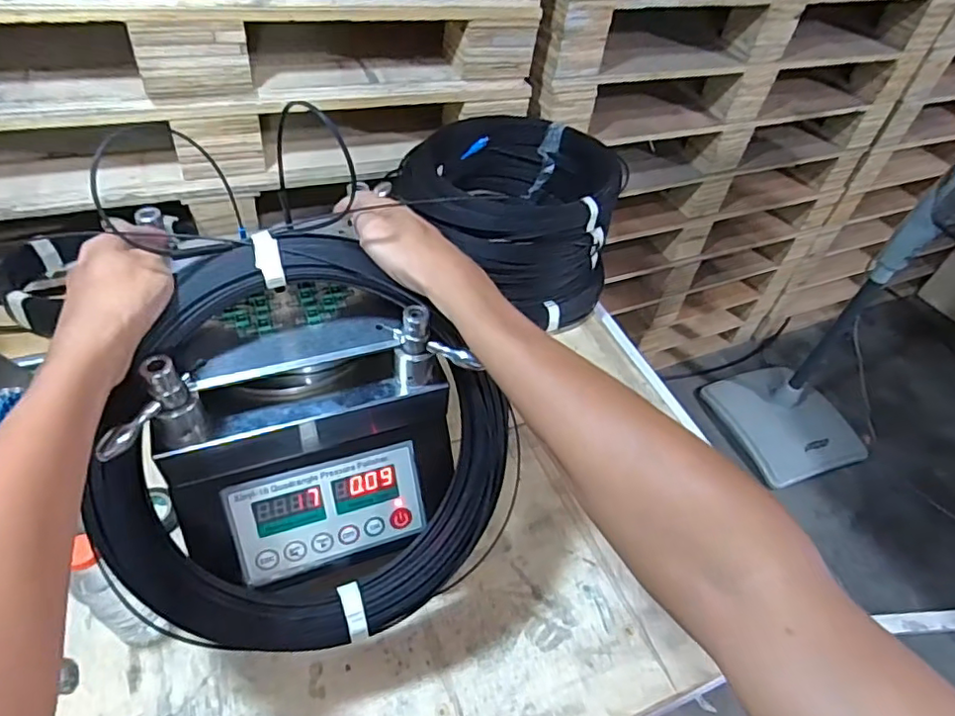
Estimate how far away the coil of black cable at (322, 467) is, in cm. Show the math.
Edges: (95, 443), (508, 440)
True size ≈ 30.7 cm
Apparent size = √((508 − 95)² + (443 − 440)²) = 413 px
Focal length ≈ 590 px
Depth = focal length × true size ÷ apparent size = 590 × 30.7 ÷ 413 = 43.9 cm
